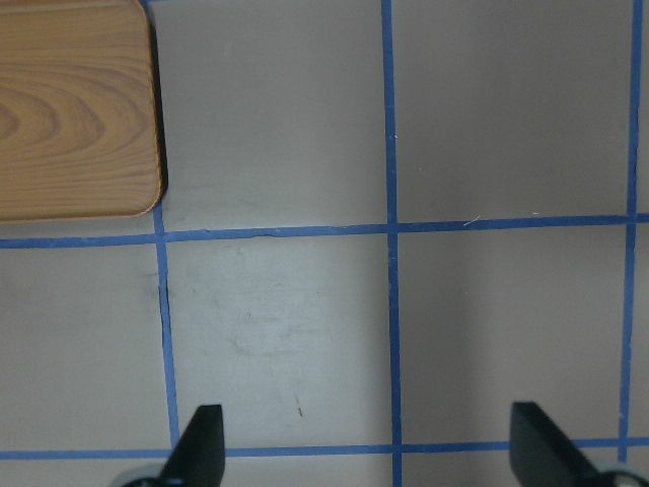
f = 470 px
Q: What's the z-distance of the spot at (587, 220) from the camera?
(A) 99.0 cm
(B) 22.6 cm
(C) 47.3 cm
(D) 10.8 cm
A: C
Q: Looking at this photo, what's the depth of the spot at (321, 386)?
(A) 5.7 cm
(B) 49.9 cm
(C) 24.2 cm
(D) 11.8 cm
A: B
Q: Find the depth of the spot at (386, 111).
(A) 28.8 cm
(B) 17.7 cm
(C) 46.7 cm
A: C
Q: What's the distance from my viewpoint to the spot at (591, 209)?
(A) 97.4 cm
(B) 47.1 cm
A: B
Q: please estimate depth for the spot at (376, 102)
(A) 46.6 cm
(B) 27.3 cm
A: A
Q: What distance is there between the spot at (376, 102) and the spot at (461, 37)?
(A) 10.3 cm
(B) 6.3 cm
A: A
Q: Please determine how far apart the spot at (587, 220) and the spot at (571, 93) are.
(A) 12.7 cm
(B) 7.3 cm
(C) 37.8 cm
(D) 21.9 cm
A: A
